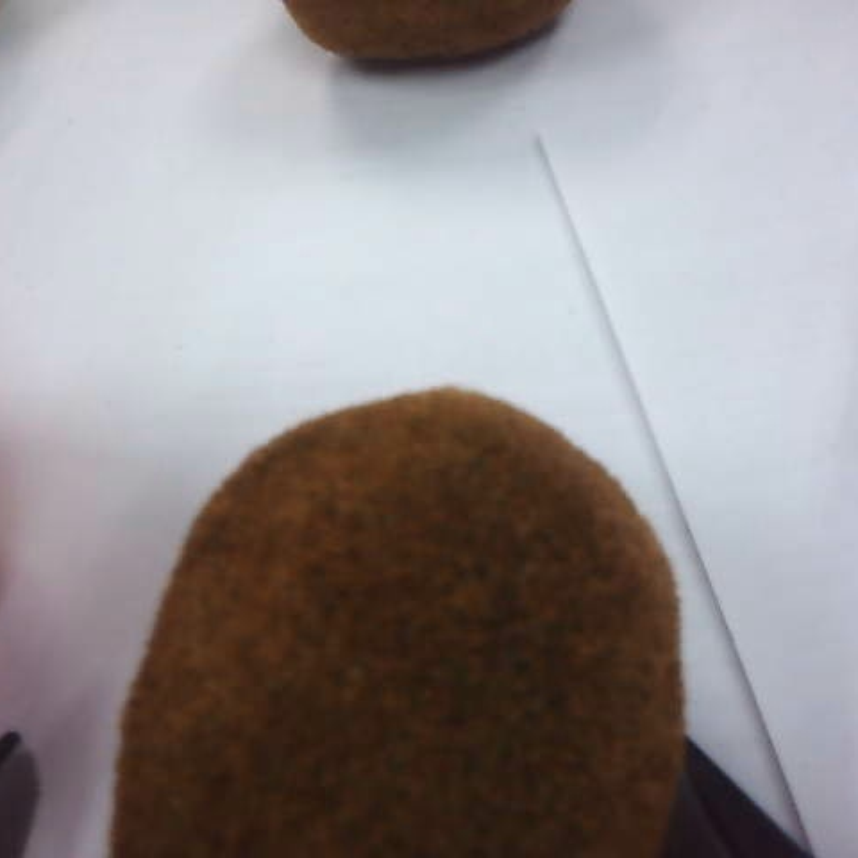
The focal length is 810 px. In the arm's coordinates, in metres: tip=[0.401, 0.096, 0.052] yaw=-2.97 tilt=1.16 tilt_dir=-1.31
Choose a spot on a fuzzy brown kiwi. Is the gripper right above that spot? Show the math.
Fuzzy brown kiwi: at (412, 644)
Going straight down, the gripper lands at: (345, 742)
Error right in the image ≈ 0.013 m
Error up in the image ≈ 0.002 m
Image right, in the arm's axes = (cos(yaw), sin(yaw)) = (cos(-2.97), sin(-2.97)) = (-0.985, -0.171)
Image up, in the arm's axes = (-sin(yaw), cos(yaw)) = (0.171, -0.985)
Move = error right · image right + error up · image up = 0.013 · (-0.985, -0.171) + 0.002 · (0.171, -0.985) = (-0.012, -0.004) m
Target = tip + move = (0.401, 0.096) + (-0.012, -0.004) = (0.389, 0.092) m
Distance to move = √((-0.012)² + (-0.004)²) = 0.013 m
Lined up (within 0.02 m)? 0.013 < 0.02, so yes
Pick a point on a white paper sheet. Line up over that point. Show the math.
White paper sheet: at (285, 267)
Going straight down, the gripper lands at: (345, 742)
Error right in the image ≈ -0.024 m
Error up in the image ≈ 0.096 m
Image right, in the arm's axes = (cos(yaw), sin(yaw)) = (cos(-2.97), sin(-2.97)) = (-0.985, -0.171)
Image up, in the arm's axes = (-sin(yaw), cos(yaw)) = (0.171, -0.985)
Move = error right · image right + error up · image up = -0.024 · (-0.985, -0.171) + 0.096 · (0.171, -0.985) = (0.040, -0.090) m
Target = tip + move = (0.401, 0.096) + (0.040, -0.090) = (0.441, 0.006) m
Distance to move = √(0.040² + (-0.090)²) = 0.098 m
Lined up already (within 0.02 m)? 0.098 ≥ 0.02, so no
